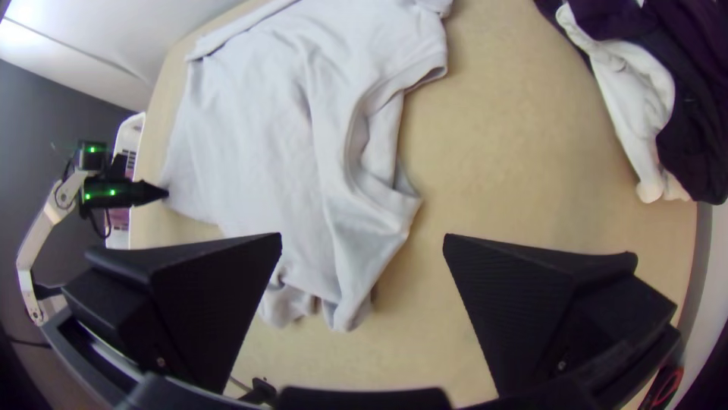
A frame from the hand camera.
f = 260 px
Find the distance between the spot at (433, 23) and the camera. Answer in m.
Its depth is about 0.272 m.
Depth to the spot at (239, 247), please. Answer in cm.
Roughly 7.3 cm.
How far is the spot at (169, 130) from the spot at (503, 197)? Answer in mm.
They're about 658 mm apart.
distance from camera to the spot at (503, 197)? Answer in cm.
22.7 cm from the camera.
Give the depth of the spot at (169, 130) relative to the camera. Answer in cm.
Roughly 48.1 cm from the viewpoint.
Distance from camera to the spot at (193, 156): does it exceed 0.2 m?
yep
